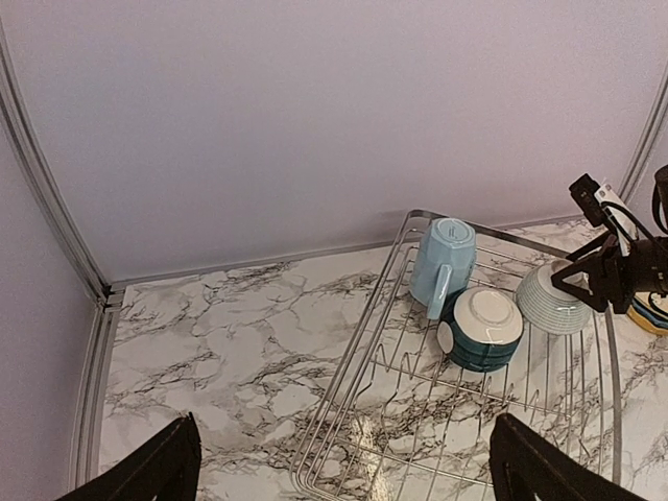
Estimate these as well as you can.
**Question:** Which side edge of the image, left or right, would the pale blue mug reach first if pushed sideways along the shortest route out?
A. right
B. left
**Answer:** A

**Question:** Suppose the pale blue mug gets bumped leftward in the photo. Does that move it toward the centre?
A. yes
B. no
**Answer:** A

